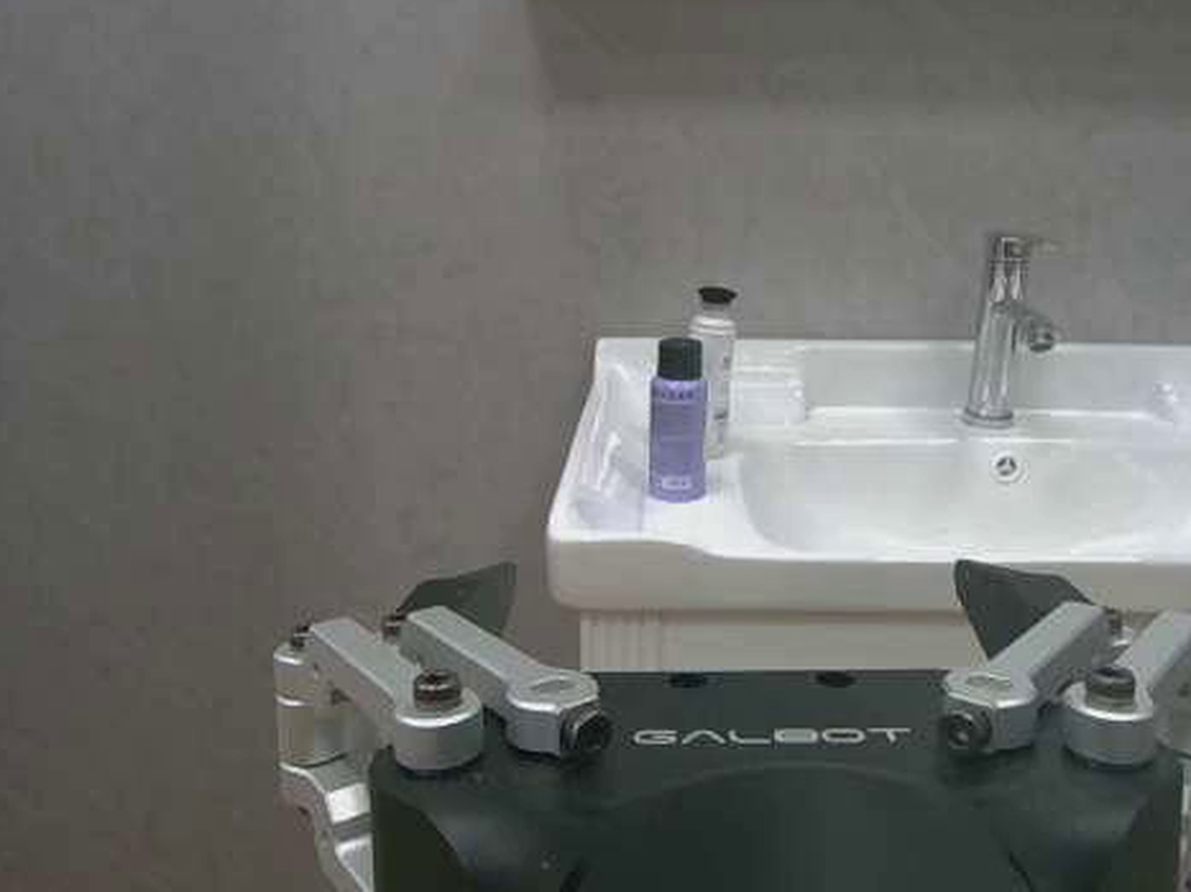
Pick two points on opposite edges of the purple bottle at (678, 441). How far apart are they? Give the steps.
Physical size ≈ 12.7 cm
Endpoints: (678, 338), (678, 502)
Size in pixels = 502 - 338 = 164 px
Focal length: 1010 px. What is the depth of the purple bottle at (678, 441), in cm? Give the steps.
Distance from the camera = focal length · physical size / size in pixels = 1010 · 12.7 / 164 = 78.2 cm
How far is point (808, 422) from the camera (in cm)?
99.1
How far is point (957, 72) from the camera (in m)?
1.000
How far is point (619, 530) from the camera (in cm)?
62.8
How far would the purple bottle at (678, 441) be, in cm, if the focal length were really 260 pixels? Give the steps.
Distance from the camera = focal length · physical size / size in pixels = 260 · 12.7 / 164 = 20.1 cm
